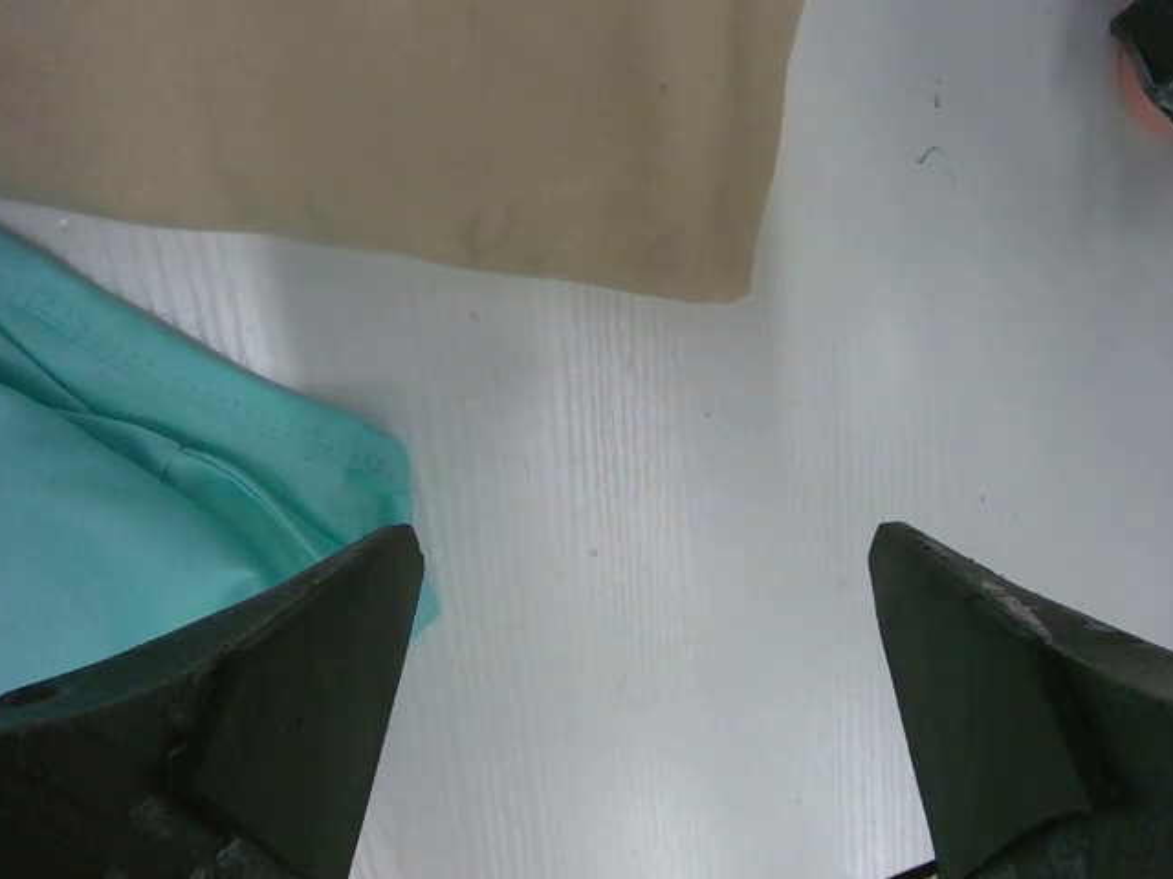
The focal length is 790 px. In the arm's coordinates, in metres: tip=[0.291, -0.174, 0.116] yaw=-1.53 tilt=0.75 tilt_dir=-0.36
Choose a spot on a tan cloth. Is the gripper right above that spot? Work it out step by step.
Tan cloth: pixel (323, 129)
Where the gripper would land: (530, 439)
Gap right in the picture ≈ -0.052 m
Gap up in the picture ≈ 0.085 m
Picture right, in the arm's axes = (cos(yaw), sin(yaw)) = (cos(-1.53), sin(-1.53)) = (0.041, -0.999)
Picture up, in the arm's axes = (-sin(yaw), cos(yaw)) = (0.999, 0.041)
Move = gap right · picture right + gap up · picture up = -0.052 · (0.041, -0.999) + 0.085 · (0.999, 0.041) = (0.083, 0.055) m
Goal = tip + move = (0.291, -0.174) + (0.083, 0.055) = (0.374, -0.119) m
Length of the move = √(0.083² + 0.055²) = 0.100 m
Lined up (within 0.02 m)? 0.100 ≥ 0.02, so no
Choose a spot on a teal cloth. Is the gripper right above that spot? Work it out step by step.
Teal cloth: pixel (48, 531)
Where the gripper would land: (530, 439)
Gap right in the picture ≈ -0.122 m
Gap up in the picture ≈ -0.010 m
Picture right, in the arm's axes = (cos(yaw), sin(yaw)) = (cos(-1.53), sin(-1.53)) = (0.041, -0.999)
Picture up, in the arm's axes = (-sin(yaw), cos(yaw)) = (0.999, 0.041)
Move = gap right · picture right + gap up · picture up = -0.122 · (0.041, -0.999) + (-0.010) · (0.999, 0.041) = (-0.015, 0.121) m
Goal = tip + move = (0.291, -0.174) + (-0.015, 0.121) = (0.276, -0.053) m
Length of the move = √((-0.015)² + 0.121²) = 0.122 m
Lined up (within 0.02 m)? 0.122 ≥ 0.02, so no
